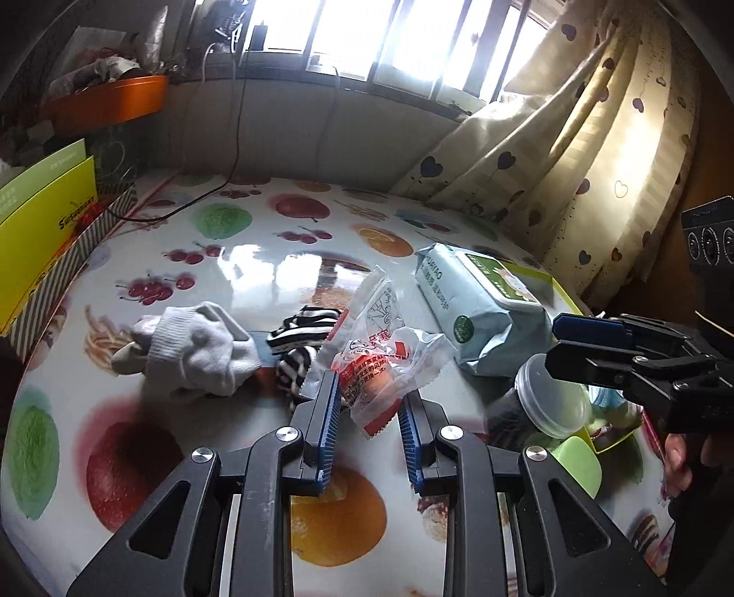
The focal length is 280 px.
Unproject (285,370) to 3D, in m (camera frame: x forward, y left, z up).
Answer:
(0.167, 0.049, -0.038)

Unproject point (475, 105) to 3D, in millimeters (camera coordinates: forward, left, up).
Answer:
(517, -268, 493)

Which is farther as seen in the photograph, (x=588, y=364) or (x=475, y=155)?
(x=475, y=155)

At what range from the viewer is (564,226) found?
705 mm

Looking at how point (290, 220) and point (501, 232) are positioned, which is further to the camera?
point (501, 232)

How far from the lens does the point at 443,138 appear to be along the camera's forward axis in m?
0.517

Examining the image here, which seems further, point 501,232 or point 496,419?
point 501,232

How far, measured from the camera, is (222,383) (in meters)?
0.148

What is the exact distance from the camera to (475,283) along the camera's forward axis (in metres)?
0.236

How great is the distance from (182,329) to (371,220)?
0.340 meters

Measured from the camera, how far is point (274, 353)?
182 millimetres

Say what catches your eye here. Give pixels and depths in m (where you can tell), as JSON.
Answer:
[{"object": "orange bin", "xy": [110, 99]}, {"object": "yellow box", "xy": [41, 230]}, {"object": "black-and-white striped sock", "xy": [301, 342], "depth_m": 0.176}, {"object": "clear plastic snack packet", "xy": [386, 368]}, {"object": "fruit-print tablecloth", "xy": [257, 257], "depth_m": 0.282}, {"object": "grey-white sock", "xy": [193, 352], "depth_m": 0.143}]

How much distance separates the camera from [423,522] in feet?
0.445

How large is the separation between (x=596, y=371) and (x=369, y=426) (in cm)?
10.4

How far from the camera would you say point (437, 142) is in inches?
20.58

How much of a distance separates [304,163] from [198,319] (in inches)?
19.01

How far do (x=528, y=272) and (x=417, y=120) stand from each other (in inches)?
15.15

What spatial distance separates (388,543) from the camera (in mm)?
122
